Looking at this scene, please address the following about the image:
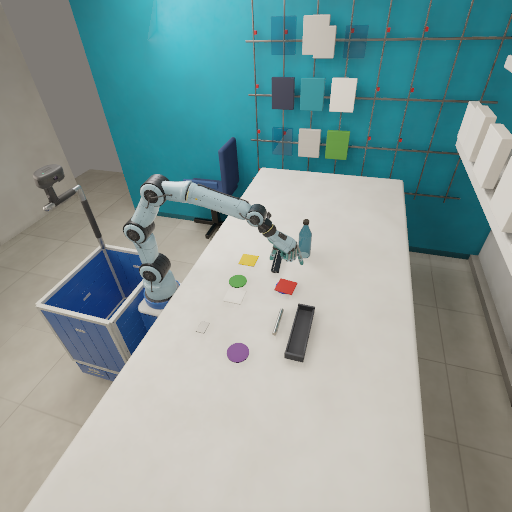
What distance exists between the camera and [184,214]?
3555 millimetres

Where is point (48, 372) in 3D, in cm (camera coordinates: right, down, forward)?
(-138.6, 77.8, 217.9)

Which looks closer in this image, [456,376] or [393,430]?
[393,430]

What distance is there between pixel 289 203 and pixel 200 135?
4.109ft

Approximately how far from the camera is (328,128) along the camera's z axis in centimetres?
255.9

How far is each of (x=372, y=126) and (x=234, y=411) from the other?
222.9 centimetres

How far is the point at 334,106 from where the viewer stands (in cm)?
238.1

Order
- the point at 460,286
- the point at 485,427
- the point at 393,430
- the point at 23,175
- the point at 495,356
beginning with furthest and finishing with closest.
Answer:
the point at 23,175
the point at 460,286
the point at 495,356
the point at 485,427
the point at 393,430

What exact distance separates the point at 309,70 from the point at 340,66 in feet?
0.714

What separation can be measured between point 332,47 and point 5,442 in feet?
10.235

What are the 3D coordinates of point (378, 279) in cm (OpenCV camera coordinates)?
(59.9, 11.5, 159.5)

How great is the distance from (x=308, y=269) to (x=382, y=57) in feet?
5.098

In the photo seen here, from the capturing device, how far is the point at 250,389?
3.869 ft

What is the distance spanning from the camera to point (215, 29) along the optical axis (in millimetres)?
2372

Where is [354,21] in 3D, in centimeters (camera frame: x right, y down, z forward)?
(63.6, -151.5, 210.7)

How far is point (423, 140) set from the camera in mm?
2411

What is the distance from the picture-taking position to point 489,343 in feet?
7.258

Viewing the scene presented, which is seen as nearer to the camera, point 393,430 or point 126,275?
point 393,430

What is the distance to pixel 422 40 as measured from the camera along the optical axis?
2027mm

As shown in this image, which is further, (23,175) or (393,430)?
(23,175)

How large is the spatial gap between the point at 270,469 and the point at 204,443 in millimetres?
222

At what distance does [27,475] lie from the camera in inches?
67.19

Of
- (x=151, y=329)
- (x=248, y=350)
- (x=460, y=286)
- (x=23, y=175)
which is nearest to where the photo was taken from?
(x=248, y=350)
